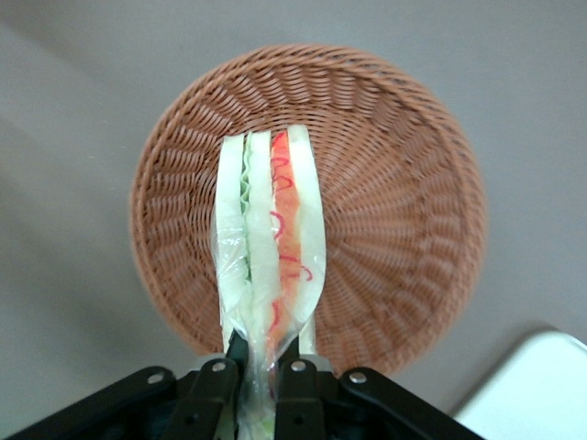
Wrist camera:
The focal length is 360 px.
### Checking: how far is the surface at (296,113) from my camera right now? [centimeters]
~31.2 cm

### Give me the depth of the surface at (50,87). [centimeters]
~34.0 cm

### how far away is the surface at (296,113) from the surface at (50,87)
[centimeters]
~24.1 cm

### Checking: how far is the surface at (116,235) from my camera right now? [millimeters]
~364 mm

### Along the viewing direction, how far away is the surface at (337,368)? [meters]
~0.321 m

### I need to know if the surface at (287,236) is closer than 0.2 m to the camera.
Yes

